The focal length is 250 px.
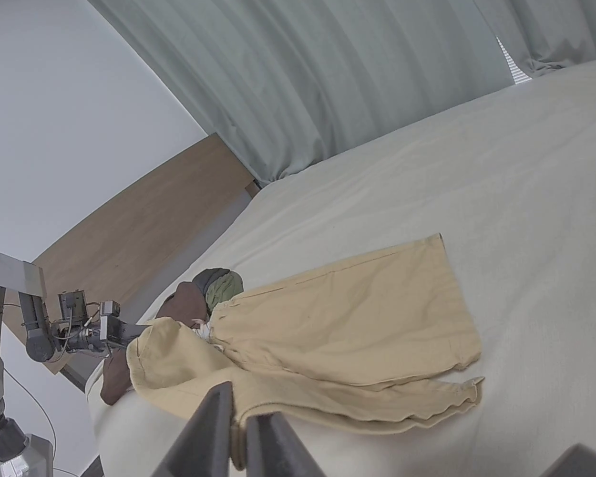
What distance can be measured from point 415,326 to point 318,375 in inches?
5.04

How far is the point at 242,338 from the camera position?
40.9 centimetres

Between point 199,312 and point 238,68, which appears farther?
point 238,68

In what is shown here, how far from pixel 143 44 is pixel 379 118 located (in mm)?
1414

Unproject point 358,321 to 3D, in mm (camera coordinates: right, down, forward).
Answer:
(86, 111, 333)

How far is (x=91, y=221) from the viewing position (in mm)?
820

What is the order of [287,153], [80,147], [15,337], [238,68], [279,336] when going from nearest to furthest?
1. [279,336]
2. [15,337]
3. [80,147]
4. [238,68]
5. [287,153]

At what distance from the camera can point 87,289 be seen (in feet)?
2.45

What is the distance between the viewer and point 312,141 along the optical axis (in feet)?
4.14

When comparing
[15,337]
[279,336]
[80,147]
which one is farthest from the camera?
[80,147]

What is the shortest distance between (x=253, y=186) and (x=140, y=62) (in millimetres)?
1130

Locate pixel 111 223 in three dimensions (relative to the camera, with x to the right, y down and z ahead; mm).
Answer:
(-806, -77, 886)

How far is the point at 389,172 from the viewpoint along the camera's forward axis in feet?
2.38

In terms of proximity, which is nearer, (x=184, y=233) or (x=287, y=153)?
(x=184, y=233)

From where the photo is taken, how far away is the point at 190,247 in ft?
3.78

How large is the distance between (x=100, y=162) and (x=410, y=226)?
51.04 inches

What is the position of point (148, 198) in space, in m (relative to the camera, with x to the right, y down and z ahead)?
(-0.709, -0.204, 1.039)

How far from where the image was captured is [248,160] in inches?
58.62

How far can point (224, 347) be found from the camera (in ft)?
1.33

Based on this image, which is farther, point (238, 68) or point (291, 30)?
point (238, 68)

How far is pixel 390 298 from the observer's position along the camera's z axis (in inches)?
13.56

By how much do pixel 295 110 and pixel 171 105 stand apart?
0.80 metres

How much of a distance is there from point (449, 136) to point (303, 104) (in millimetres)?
715
